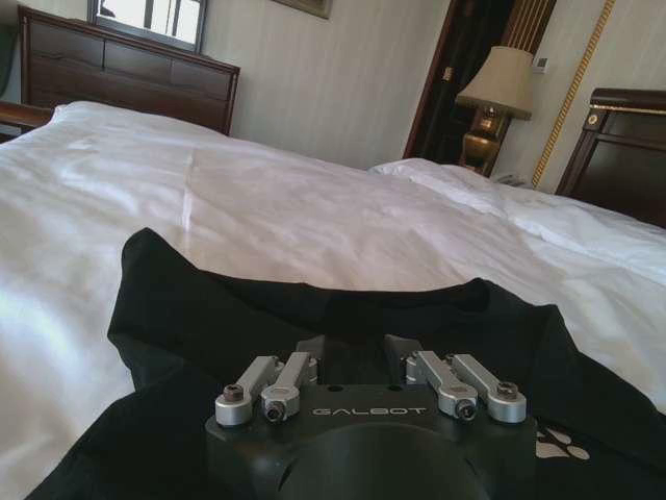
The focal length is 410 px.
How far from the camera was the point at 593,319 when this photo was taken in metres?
0.56

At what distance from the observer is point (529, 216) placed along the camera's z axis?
1070 millimetres

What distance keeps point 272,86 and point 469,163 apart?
1.62 meters

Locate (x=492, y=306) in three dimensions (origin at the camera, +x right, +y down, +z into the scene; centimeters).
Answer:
(15.1, 4.9, 39.4)

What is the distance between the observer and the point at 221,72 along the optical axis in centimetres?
254.1

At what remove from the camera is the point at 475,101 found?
7.476 ft

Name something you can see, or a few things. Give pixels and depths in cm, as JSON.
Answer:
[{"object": "black fabric", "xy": [207, 313], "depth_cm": 27.2}]

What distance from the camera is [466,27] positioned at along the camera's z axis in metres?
3.23

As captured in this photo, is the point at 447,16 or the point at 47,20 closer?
the point at 47,20

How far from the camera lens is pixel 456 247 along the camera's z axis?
67.6 centimetres

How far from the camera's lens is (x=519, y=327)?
43.8 cm

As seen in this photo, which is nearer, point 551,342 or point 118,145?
point 551,342

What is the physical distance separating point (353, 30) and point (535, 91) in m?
1.50

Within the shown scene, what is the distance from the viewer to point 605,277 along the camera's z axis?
711mm

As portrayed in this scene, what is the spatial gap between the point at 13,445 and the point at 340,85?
134.54 inches

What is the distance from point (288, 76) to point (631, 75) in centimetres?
219.0

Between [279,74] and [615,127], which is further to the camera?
[279,74]

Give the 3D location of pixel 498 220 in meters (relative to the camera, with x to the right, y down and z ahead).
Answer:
(0.403, -0.088, 1.012)
